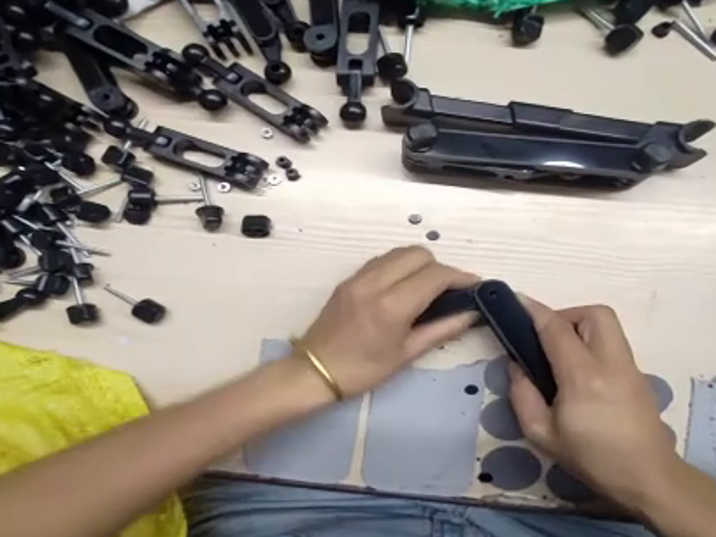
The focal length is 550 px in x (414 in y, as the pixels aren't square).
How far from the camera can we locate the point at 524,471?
1.007ft

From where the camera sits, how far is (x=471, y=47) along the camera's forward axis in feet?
1.093

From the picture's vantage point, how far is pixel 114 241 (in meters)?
0.341

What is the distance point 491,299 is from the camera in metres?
0.286

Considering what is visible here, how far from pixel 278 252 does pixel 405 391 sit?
13.2 cm

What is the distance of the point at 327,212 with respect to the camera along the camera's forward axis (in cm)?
33.1

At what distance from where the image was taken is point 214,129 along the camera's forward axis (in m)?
0.340

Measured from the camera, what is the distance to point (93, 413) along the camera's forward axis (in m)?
0.310

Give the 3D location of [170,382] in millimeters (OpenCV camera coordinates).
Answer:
(-114, 93, 328)

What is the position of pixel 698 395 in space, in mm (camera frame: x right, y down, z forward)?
(194, 96, 304)

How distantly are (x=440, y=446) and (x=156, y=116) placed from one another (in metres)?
0.308

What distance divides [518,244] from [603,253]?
4.8cm

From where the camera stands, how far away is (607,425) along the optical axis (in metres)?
0.244

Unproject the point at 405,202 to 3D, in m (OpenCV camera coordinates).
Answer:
(0.028, -0.049, 0.328)

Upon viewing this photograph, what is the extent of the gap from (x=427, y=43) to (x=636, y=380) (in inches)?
10.54

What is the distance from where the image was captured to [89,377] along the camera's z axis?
31.5 cm
